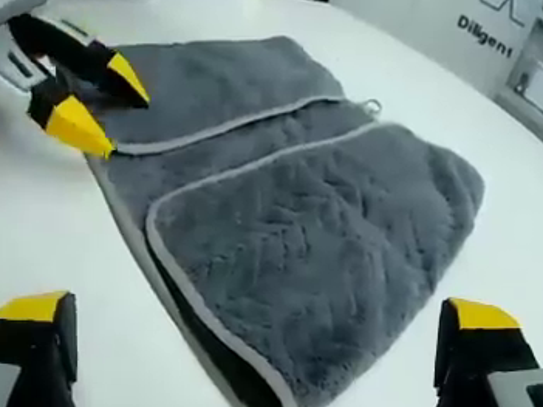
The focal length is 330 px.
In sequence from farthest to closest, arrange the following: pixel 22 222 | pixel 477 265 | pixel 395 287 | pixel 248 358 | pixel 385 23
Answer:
pixel 385 23 → pixel 477 265 → pixel 395 287 → pixel 22 222 → pixel 248 358

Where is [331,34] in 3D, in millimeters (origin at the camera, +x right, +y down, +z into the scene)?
(148, -387, 680)

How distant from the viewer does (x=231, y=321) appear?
0.492ft

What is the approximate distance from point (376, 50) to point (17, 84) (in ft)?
2.520

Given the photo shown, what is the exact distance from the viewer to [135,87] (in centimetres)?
23.4

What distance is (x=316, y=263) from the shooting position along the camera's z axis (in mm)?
195

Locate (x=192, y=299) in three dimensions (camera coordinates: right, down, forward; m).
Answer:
(-0.038, 0.049, 0.154)

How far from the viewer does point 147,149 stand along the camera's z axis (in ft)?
0.750

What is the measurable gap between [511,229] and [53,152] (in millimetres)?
483

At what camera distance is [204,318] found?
147mm

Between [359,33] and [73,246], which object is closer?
[73,246]

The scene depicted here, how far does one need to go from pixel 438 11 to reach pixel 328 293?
2753 millimetres

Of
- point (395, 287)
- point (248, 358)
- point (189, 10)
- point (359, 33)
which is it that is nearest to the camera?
point (248, 358)

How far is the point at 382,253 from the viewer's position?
0.714 ft

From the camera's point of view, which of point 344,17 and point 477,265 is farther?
point 344,17

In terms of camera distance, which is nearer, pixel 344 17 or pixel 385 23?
pixel 344 17

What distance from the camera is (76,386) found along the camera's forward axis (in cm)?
11.6

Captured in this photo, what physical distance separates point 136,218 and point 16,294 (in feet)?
0.290

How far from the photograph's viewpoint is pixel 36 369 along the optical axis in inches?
2.30

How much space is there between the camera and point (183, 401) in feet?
0.432

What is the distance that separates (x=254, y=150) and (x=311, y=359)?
17.4cm

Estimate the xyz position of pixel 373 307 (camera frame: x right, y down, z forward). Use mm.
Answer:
(61, 63, 183)

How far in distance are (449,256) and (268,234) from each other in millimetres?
150
